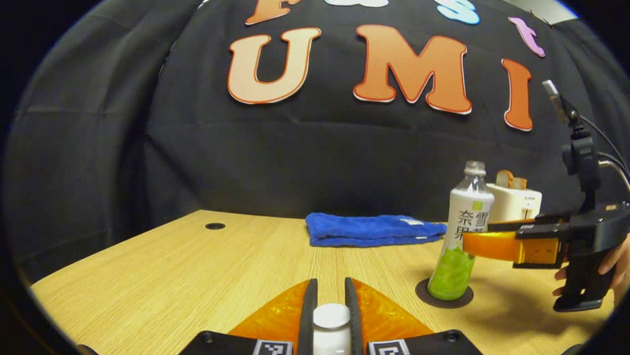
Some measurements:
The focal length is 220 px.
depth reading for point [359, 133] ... 0.62 meters.
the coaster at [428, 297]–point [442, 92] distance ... 0.64 meters.
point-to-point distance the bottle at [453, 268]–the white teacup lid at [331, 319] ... 0.25 meters.
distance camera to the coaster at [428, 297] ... 0.26 meters.
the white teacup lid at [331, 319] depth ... 0.09 meters.
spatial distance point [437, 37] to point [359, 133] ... 0.52 meters.
